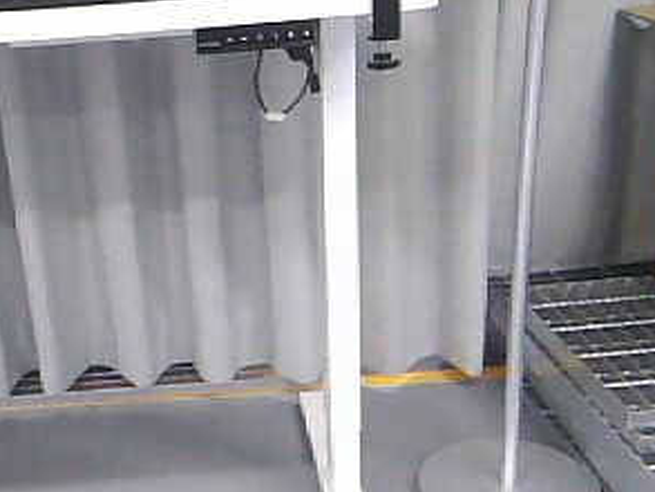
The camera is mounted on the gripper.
[request] Please report the distance between the lens and pixel (x=515, y=383). I need it in feet. Reply in plain English.
[reply] 5.6 ft or so.
[request] distance camera pixel (x=124, y=285)
I need it in feet. Reply in plain English.
[reply] I'd say 6.7 ft.
[request] At what distance from the camera does pixel (x=307, y=396) appear? I need it in feet. Reply in plain English.
[reply] It's about 6.8 ft away.
